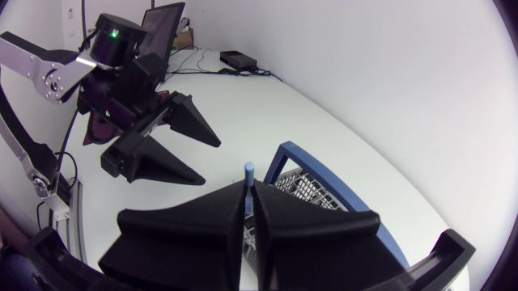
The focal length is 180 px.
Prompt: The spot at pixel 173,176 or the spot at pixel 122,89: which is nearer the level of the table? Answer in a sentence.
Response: It's the spot at pixel 173,176.

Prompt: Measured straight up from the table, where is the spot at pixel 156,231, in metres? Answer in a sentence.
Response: It's 0.30 meters up.

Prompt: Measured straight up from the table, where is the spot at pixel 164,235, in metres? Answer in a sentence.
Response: It's 0.30 meters up.

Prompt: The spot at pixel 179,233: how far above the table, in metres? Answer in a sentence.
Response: It's 0.30 meters up.

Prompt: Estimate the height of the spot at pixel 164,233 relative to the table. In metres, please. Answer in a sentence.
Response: It's 0.30 meters up.

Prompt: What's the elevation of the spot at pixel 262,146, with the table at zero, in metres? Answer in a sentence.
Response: Its height is 0.00 meters.

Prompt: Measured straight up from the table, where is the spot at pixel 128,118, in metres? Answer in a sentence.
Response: It's 0.24 meters up.

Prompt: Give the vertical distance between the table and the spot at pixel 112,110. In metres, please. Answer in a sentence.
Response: It's 0.24 meters up.

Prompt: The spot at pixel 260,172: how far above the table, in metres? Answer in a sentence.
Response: It's 0.00 meters up.

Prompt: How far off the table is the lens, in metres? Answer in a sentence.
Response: The camera is at 0.34 meters.

